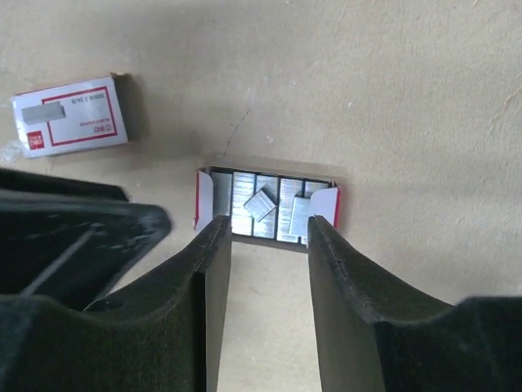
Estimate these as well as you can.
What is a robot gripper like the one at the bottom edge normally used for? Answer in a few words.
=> Grasping and picking up objects
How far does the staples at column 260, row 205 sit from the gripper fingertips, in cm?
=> 7.5 cm
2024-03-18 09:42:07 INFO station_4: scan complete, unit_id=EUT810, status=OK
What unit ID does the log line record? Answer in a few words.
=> EUT810
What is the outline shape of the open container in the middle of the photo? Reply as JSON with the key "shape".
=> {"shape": "rectangle"}
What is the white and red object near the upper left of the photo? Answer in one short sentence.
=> It is a small box with a grey strip on top.
